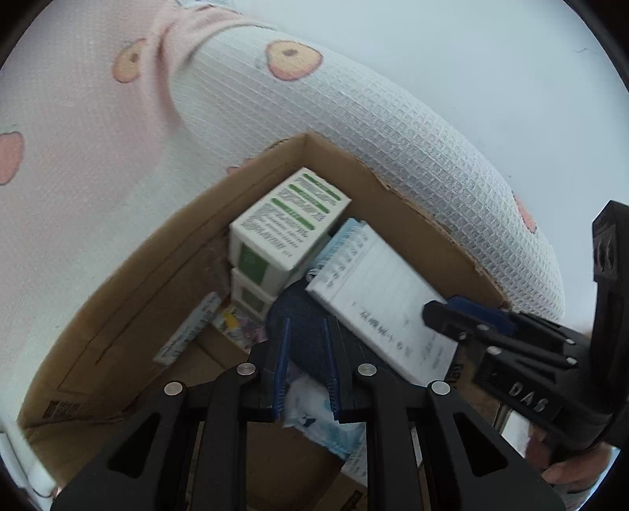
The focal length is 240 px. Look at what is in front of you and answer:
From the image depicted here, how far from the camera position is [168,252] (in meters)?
0.137

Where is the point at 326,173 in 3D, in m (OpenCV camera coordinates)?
(0.016, -0.079, 0.206)

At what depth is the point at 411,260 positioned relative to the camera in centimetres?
20.6

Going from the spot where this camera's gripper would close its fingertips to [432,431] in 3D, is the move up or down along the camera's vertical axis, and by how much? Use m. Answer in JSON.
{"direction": "down", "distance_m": 0.020}

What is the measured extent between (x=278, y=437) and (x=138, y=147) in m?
0.419

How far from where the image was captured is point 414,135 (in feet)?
0.595

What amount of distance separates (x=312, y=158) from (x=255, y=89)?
13.2 cm

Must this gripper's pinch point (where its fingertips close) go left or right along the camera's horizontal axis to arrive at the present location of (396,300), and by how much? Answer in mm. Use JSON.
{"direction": "right", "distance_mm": 69}

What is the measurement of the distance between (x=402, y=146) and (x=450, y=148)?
0.047 meters

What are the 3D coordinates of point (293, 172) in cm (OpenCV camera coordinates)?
(-1.5, -8.3, 21.2)

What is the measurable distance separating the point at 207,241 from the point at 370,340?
13.9 cm

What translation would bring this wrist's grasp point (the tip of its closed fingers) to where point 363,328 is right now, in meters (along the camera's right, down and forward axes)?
(0.039, 0.012, 0.033)

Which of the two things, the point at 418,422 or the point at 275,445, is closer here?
the point at 418,422

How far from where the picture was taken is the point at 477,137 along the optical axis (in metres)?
0.160

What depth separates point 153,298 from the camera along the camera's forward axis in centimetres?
14.5

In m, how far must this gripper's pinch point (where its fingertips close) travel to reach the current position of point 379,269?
0.084

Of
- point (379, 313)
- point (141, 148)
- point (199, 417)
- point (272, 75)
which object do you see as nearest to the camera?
point (199, 417)

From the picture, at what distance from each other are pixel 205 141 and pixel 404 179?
0.276 metres

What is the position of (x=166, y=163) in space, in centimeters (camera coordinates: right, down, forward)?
(-19.8, -13.8, 27.2)

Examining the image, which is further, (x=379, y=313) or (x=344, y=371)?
(x=379, y=313)

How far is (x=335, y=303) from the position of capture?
0.546 feet

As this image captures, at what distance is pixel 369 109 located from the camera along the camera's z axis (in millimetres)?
185

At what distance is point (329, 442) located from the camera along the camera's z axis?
19.0 centimetres

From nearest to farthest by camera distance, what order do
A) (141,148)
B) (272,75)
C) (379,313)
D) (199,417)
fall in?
(199,417), (379,313), (272,75), (141,148)

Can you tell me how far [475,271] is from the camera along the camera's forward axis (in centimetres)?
16.9

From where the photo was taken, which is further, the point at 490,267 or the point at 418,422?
the point at 490,267
